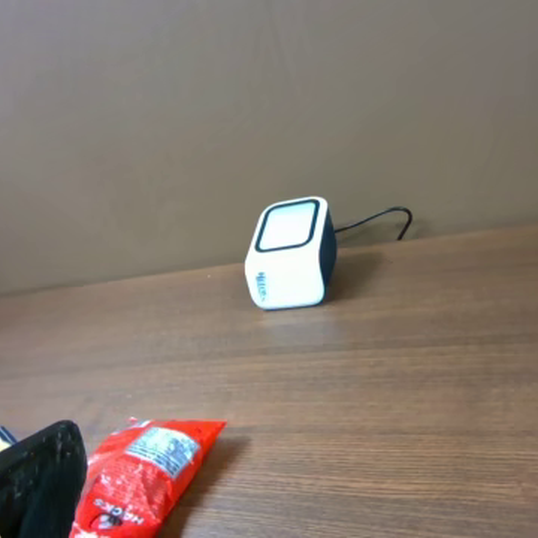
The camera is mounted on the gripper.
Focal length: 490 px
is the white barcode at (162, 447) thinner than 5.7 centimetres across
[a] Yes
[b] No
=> a
